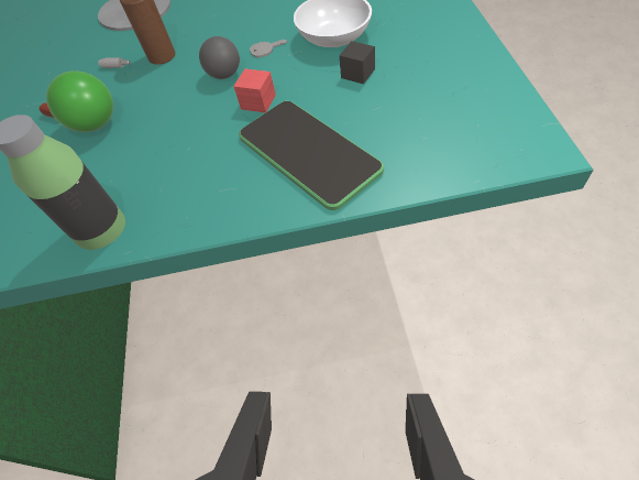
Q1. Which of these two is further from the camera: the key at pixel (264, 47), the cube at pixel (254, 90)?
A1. key

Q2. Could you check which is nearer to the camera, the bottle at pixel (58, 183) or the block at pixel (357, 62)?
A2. bottle

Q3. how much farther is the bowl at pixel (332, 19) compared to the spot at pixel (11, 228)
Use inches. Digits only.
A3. 5.2

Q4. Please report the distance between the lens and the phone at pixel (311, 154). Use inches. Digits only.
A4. 17.0

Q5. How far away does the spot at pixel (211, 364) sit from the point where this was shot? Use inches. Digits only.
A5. 46.6

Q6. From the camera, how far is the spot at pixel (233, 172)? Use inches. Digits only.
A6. 17.4

